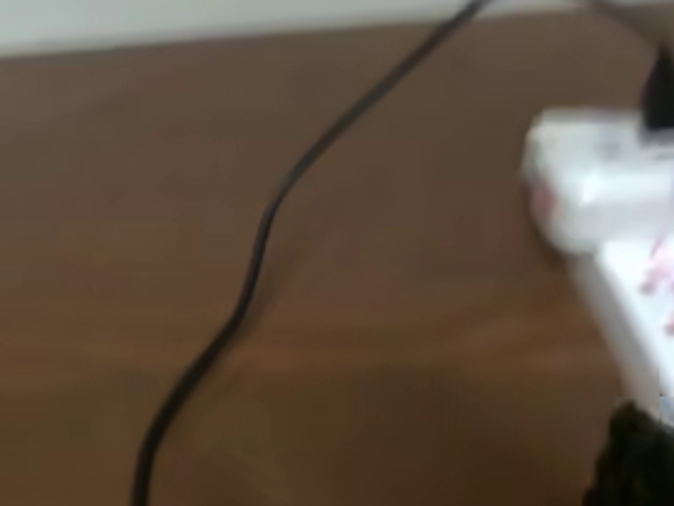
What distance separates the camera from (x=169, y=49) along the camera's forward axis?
585mm

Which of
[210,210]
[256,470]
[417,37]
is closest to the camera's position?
[256,470]

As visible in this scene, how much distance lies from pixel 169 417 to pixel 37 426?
54 mm

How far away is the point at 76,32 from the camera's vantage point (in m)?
0.586

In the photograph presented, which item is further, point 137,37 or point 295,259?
point 137,37

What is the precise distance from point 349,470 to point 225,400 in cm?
5.7

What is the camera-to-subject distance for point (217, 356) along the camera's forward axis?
1.091 feet

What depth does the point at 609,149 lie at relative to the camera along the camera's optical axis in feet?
1.113

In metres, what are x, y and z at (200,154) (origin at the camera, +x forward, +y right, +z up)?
(0.462, -0.081, 0.058)

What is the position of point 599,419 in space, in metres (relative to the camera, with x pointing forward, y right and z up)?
(0.308, 0.091, -0.059)

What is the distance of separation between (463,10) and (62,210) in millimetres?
342

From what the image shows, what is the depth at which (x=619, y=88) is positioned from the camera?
19.92 inches

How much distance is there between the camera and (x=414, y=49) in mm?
561

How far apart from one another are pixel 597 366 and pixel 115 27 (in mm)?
430

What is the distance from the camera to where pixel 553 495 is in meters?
0.282

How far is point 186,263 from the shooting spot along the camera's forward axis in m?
0.382

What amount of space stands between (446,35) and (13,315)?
37.2cm

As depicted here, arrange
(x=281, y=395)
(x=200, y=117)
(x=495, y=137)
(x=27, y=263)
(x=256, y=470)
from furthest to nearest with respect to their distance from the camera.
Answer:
(x=200, y=117) > (x=495, y=137) > (x=27, y=263) > (x=281, y=395) > (x=256, y=470)

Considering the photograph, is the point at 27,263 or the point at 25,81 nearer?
the point at 27,263

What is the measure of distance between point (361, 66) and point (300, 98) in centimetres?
5.7

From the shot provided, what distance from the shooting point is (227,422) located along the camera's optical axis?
1.003 feet

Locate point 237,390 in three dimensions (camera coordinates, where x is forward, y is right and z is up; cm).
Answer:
(31.8, -4.1, -5.5)
